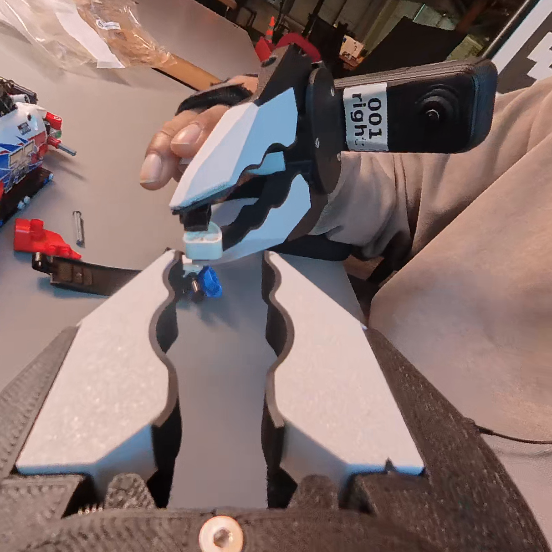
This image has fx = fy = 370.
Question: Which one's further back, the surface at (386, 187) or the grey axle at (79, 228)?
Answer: the surface at (386, 187)

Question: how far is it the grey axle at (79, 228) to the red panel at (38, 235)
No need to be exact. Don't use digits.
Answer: three centimetres

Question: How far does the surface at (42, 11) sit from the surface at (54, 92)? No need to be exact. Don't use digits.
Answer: thirteen centimetres

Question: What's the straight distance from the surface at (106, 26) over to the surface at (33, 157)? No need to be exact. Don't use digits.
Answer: thirty-nine centimetres

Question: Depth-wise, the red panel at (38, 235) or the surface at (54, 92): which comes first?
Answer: the red panel at (38, 235)

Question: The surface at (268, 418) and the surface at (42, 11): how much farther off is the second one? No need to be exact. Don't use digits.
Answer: thirty-three centimetres

